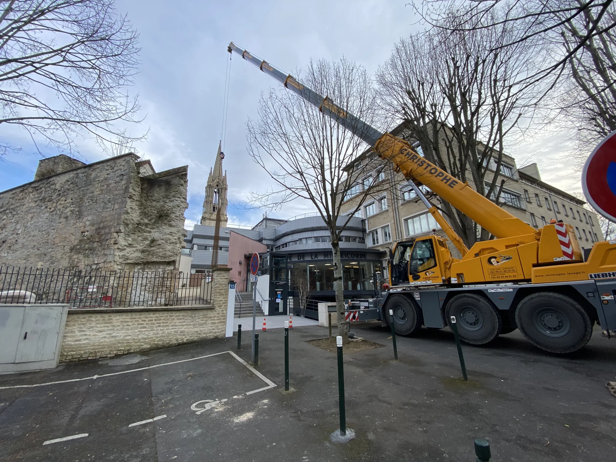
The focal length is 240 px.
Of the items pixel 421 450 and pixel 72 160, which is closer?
pixel 421 450

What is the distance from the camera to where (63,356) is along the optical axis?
6188 mm

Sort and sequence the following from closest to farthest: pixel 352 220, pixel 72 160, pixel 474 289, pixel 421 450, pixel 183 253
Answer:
pixel 421 450 → pixel 474 289 → pixel 72 160 → pixel 352 220 → pixel 183 253

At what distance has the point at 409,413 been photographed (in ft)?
11.1

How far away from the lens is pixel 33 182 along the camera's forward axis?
11922mm

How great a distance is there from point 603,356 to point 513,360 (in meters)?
2.11

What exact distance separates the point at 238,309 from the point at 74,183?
11.7 metres

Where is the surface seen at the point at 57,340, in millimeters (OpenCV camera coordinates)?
(-6277, 2757, 5996)

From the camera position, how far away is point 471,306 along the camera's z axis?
708 centimetres

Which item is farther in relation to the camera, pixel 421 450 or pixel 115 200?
pixel 115 200

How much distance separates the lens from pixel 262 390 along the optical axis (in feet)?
14.4

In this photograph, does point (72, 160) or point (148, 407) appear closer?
point (148, 407)

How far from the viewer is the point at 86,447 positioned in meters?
2.88

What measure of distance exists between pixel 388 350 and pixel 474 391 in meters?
2.89

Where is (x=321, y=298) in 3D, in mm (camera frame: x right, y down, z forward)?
(1099, 5572, 19656)

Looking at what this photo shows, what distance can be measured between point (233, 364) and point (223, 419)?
262 cm

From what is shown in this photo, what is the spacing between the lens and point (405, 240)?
9.33 metres

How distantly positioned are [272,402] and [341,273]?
461 cm

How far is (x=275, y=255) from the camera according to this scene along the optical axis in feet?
61.1

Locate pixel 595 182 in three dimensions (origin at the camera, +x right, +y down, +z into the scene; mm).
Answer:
(1764, -296, 1464)

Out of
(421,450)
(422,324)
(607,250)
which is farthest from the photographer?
(422,324)

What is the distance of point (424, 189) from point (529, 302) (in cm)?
810

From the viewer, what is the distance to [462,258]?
790 centimetres
